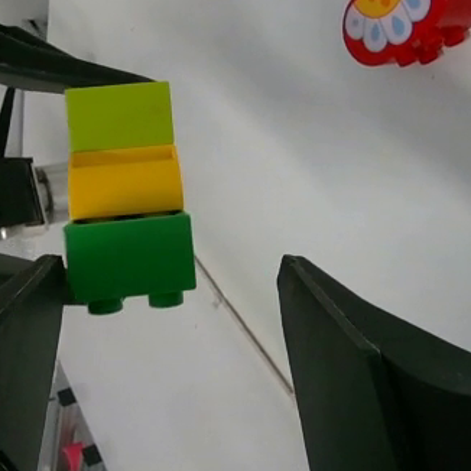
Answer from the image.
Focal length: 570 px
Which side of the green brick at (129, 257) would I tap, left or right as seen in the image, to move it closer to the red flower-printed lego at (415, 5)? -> Left.
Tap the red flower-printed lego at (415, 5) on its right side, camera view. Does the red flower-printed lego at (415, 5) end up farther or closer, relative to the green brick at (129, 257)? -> Closer.
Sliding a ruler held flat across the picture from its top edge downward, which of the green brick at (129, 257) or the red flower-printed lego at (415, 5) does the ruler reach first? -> The red flower-printed lego.
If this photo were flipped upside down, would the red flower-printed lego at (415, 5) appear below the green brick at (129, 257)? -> Yes.
